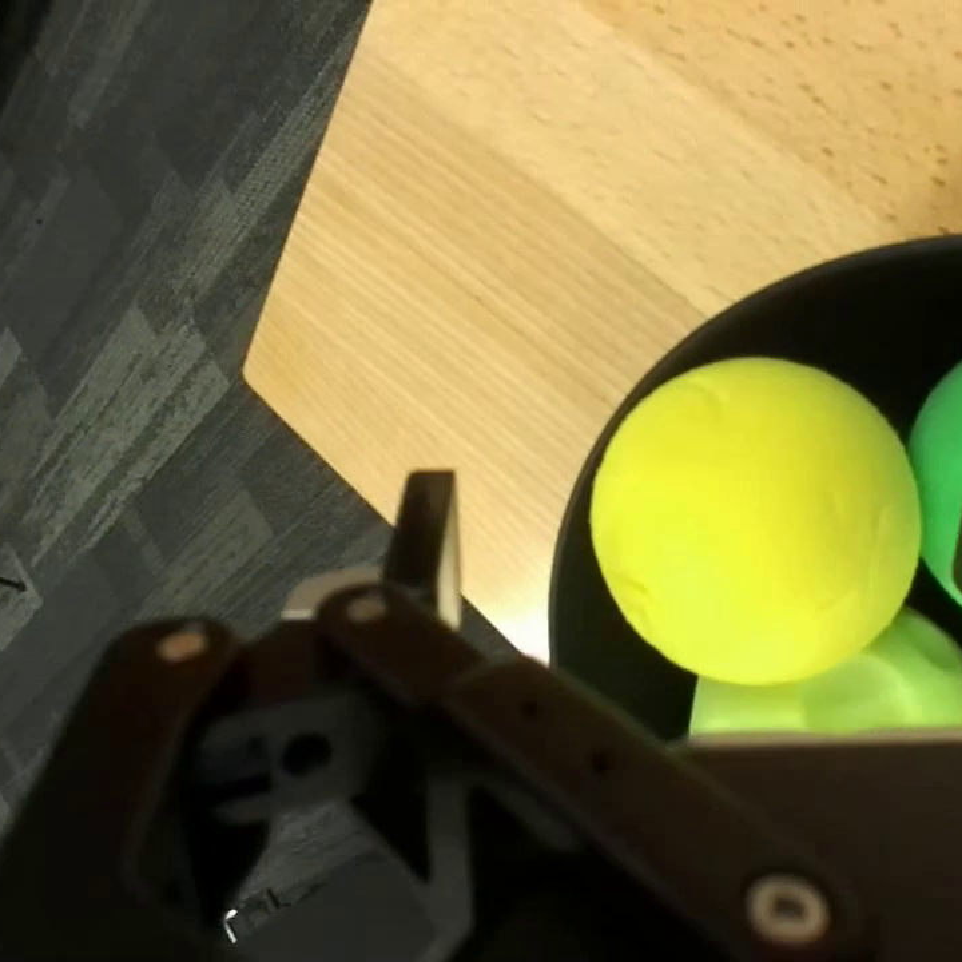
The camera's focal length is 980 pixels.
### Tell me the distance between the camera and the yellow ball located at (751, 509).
16 centimeters.

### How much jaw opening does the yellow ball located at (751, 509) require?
6 centimeters.

